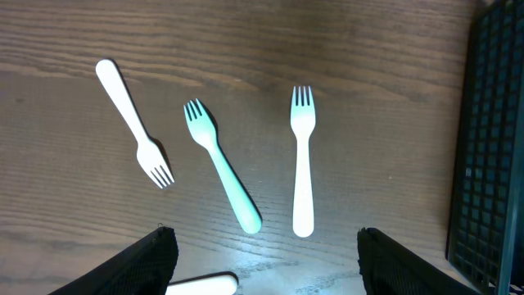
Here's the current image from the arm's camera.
**Question:** With the camera turning rightward, would whatever is at the centre of the current view leave the shot later or earlier than the white fork at [151, 161]?
**Answer:** later

**Question:** Trimming the picture strip by strip from its bottom, does the white fork at [151, 161] survive longer than the white handle at [108, 74]?
**Answer:** no

**Question:** Ranking the objects by how close they appear to the image's bottom edge, closest first, does the white fork at [151, 161] rank above the white handle at [108, 74]?
**Answer:** yes

